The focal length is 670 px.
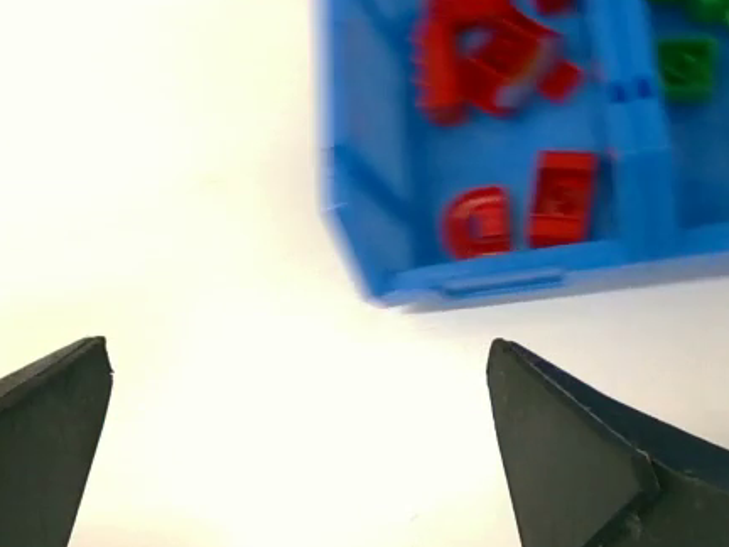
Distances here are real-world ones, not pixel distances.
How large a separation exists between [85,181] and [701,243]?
1.556 feet

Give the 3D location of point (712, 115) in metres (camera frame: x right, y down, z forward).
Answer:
(0.200, -0.091, 0.391)

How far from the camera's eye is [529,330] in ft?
1.33

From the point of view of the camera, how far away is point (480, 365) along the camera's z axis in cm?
40.9

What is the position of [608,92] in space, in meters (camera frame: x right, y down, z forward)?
(0.111, -0.083, 0.307)

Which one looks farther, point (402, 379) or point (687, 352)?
point (402, 379)

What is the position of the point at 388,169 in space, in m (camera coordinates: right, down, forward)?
(0.015, -0.066, 0.423)

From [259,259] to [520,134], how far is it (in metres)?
0.20

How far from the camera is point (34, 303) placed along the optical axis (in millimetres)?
552

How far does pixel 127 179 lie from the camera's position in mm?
547

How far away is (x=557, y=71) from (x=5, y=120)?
512 mm

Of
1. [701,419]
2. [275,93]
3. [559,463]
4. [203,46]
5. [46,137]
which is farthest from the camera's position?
[46,137]

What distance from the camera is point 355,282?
0.45m

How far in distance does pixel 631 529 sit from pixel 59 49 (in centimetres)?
67.4

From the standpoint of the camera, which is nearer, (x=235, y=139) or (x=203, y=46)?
(x=235, y=139)

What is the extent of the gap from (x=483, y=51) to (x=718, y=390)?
24.4 centimetres

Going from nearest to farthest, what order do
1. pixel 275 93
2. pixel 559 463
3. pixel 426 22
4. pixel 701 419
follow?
pixel 559 463, pixel 701 419, pixel 426 22, pixel 275 93

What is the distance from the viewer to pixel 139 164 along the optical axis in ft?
1.79

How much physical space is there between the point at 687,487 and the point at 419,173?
0.39 metres

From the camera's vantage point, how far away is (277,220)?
1.590 ft

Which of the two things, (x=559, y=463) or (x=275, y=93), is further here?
(x=275, y=93)

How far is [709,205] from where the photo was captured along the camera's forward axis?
381mm

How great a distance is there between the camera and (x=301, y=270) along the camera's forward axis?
0.47 m
